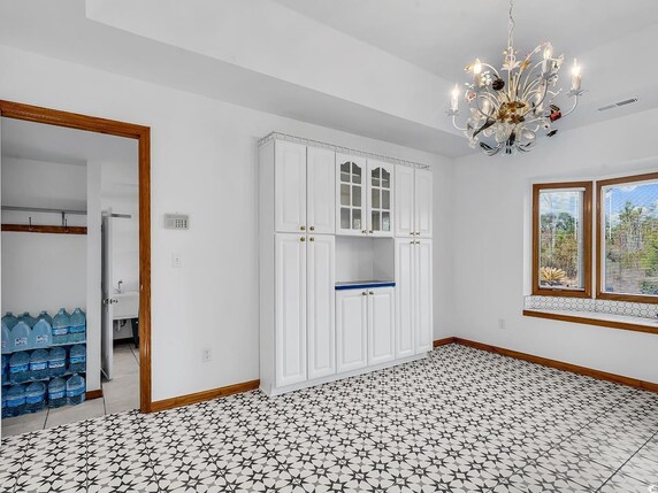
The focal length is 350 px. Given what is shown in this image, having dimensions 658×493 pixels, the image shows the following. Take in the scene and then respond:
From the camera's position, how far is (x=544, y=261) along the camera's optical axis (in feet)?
14.0

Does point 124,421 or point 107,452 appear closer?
point 107,452

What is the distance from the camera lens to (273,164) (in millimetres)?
2949

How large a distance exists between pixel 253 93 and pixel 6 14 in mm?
1515

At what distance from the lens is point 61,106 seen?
2310mm

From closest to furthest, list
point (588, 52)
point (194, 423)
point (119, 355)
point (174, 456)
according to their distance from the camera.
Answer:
point (174, 456)
point (194, 423)
point (588, 52)
point (119, 355)

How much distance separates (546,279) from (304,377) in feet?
10.2

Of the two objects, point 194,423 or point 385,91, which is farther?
point 385,91

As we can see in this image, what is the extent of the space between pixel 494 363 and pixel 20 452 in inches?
163

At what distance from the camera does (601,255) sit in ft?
12.9

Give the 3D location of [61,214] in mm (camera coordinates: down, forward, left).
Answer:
(-351, 3691, 2912)

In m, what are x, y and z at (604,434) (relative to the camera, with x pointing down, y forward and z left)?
(1.25, 2.41, -1.82)

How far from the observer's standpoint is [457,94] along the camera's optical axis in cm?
220

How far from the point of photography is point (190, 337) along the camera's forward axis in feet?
9.16

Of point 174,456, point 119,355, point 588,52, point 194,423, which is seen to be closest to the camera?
point 174,456

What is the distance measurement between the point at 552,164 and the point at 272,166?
311 centimetres

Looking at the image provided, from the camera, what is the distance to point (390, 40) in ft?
9.67

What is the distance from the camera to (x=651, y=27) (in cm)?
277

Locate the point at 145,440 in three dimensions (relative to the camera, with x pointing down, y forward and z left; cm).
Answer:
(126, 222, 119)

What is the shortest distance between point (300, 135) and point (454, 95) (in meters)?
1.63

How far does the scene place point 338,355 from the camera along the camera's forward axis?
3261 millimetres

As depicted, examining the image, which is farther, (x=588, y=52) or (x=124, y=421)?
(x=588, y=52)

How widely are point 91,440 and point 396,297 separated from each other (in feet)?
9.20
